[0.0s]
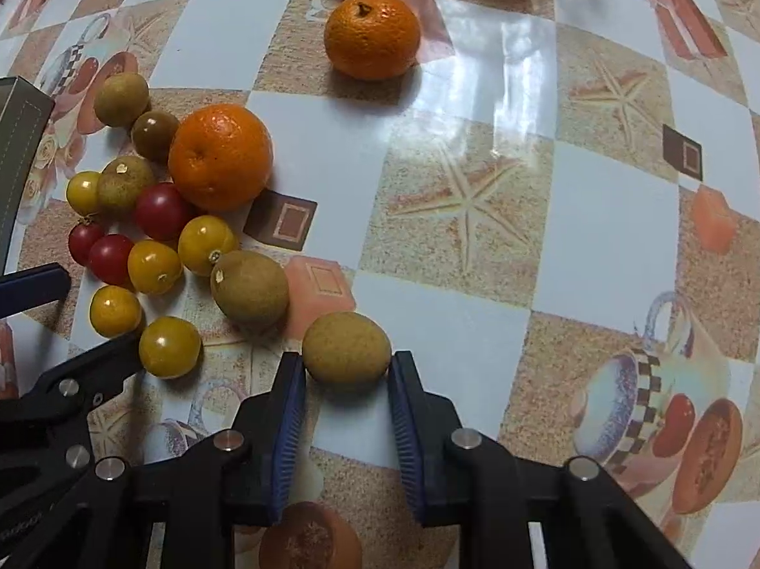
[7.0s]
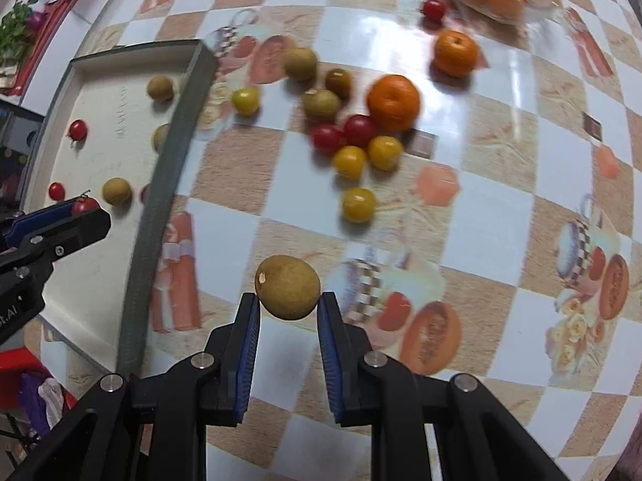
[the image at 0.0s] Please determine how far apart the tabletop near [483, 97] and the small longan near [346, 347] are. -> 10.8 cm
